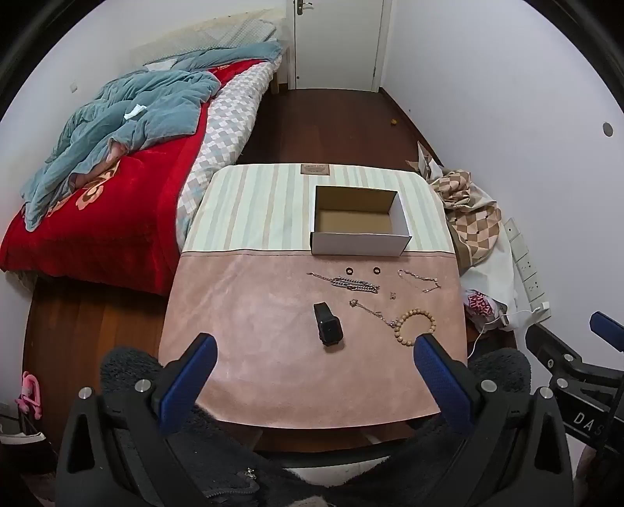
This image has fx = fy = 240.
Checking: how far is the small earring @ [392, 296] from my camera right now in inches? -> 16.5 inches.
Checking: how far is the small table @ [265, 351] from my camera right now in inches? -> 14.6 inches.
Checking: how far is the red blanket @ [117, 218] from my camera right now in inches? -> 18.0 inches.
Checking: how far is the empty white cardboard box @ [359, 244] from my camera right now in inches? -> 17.0 inches.
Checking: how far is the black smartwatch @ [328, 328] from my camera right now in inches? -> 13.7 inches.
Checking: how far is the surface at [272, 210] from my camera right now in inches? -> 20.4 inches.
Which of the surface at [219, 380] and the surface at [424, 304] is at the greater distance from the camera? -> The surface at [424, 304].
